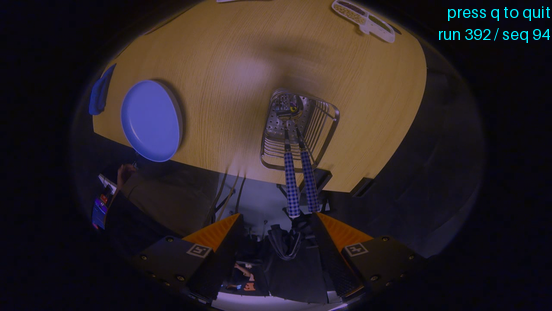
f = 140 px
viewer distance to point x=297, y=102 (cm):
23
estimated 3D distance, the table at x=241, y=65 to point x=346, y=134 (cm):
26
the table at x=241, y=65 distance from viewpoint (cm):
18
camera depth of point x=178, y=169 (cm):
40
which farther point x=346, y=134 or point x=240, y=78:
point x=346, y=134
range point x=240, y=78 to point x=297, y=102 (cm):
11
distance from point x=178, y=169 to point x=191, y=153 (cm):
18
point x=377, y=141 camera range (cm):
29
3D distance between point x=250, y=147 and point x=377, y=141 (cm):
30
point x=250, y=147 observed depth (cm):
29
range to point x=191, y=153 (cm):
29
